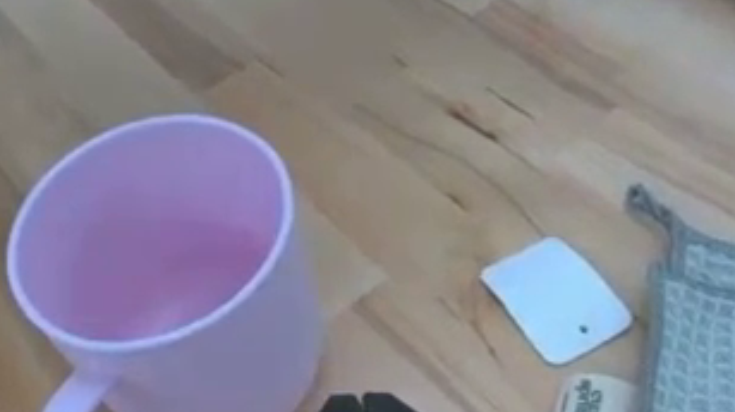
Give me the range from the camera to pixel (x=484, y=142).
35.4 centimetres.
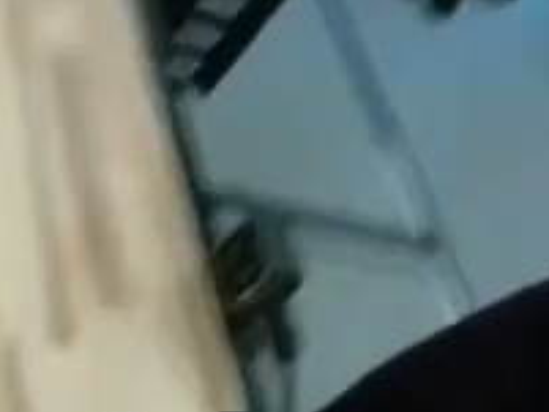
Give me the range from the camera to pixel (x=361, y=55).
308.4 centimetres.
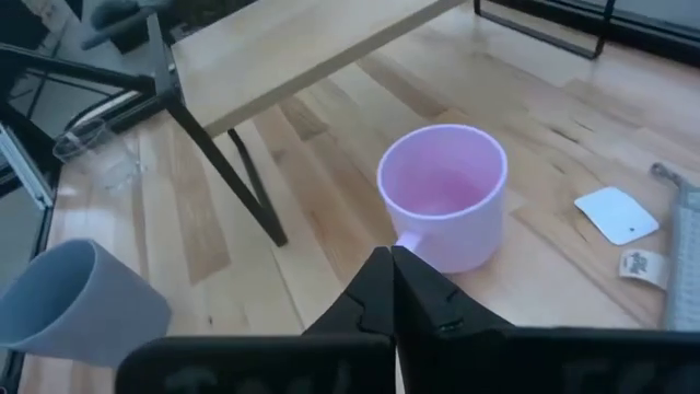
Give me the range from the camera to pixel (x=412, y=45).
52.5 centimetres.
